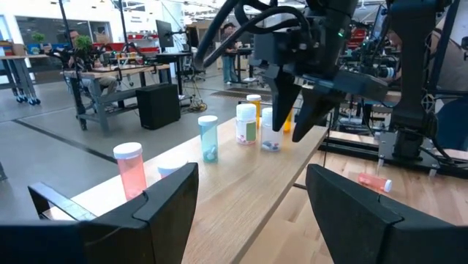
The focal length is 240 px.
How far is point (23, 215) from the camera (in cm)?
171.8
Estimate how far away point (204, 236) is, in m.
0.207
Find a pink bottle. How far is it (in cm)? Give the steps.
Location: (129, 150)
Edge pixels: (120, 173), (143, 167)
Size in pixels = √((143 - 120)² + (173 - 167)²) = 24 px
Actual size ≈ 2.3 cm
Distance = focal length × actual size / size in pixels = 240 × 2.3 / 24 = 23.0 cm
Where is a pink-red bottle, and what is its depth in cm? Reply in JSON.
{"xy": [377, 183], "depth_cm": 51.2}
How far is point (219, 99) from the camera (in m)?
4.717
